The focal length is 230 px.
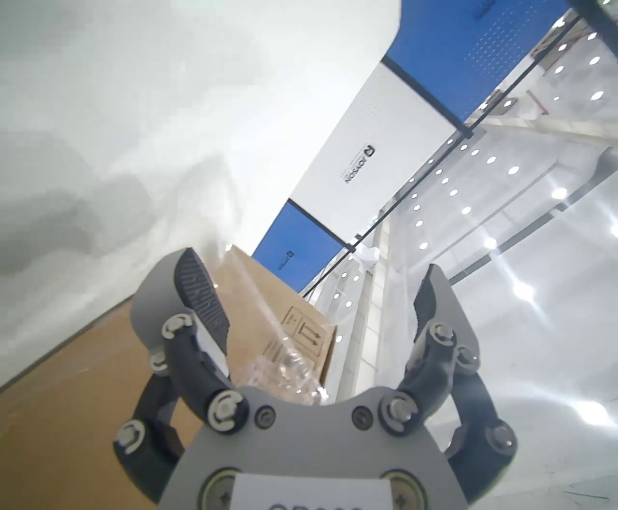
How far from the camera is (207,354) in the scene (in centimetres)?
7.8

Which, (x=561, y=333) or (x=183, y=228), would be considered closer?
(x=183, y=228)

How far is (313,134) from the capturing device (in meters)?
0.28

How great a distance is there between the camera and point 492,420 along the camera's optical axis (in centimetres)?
6.6

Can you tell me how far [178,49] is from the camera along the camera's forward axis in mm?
73

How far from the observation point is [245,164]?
179 mm

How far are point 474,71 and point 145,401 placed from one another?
7.947 ft

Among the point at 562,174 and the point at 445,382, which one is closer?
the point at 445,382

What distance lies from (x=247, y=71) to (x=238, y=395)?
5.41 inches

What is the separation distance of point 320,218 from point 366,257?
4016 millimetres

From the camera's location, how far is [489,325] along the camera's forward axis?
4035 mm

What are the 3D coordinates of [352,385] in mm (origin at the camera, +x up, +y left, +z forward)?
(-2742, -819, 4806)

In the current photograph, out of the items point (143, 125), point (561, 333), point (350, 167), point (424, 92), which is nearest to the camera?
point (143, 125)

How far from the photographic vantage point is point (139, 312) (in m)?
0.08

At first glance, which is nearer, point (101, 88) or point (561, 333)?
point (101, 88)

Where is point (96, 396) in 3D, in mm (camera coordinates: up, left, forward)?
(-79, 121, 119)

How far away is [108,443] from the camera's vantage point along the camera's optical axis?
0.11 meters

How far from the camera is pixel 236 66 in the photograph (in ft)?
0.33

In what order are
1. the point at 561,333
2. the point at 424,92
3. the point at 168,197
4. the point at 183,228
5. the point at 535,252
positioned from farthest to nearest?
the point at 535,252 > the point at 561,333 > the point at 424,92 > the point at 183,228 > the point at 168,197

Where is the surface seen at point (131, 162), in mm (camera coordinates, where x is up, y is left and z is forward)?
(37, 73, 88)

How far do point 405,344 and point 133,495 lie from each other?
565.3 centimetres

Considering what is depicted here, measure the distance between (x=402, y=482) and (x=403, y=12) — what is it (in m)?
2.49

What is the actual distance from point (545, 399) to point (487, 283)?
2170 mm
